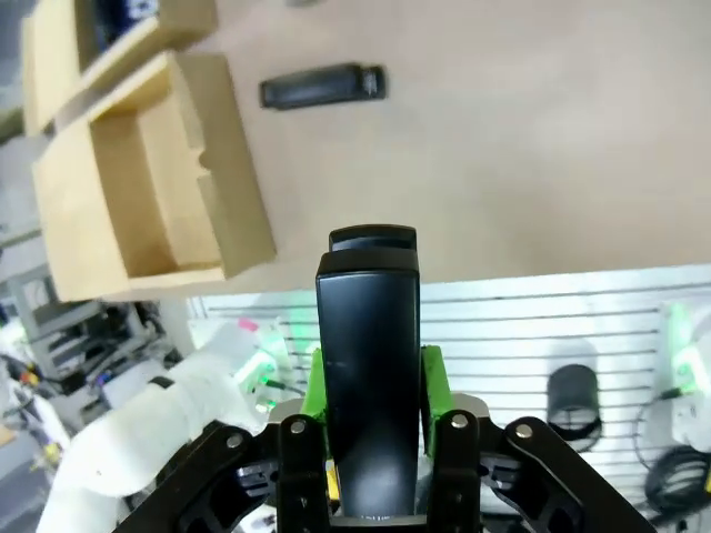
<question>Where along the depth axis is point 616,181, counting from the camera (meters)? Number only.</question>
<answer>0.285</answer>
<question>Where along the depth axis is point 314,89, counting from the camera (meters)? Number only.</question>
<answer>0.324</answer>
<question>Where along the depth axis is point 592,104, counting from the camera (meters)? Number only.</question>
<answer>0.272</answer>
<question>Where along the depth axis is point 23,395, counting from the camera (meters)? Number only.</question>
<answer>1.642</answer>
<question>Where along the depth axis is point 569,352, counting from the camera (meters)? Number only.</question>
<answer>0.484</answer>
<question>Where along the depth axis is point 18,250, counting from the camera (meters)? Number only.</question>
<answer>2.231</answer>
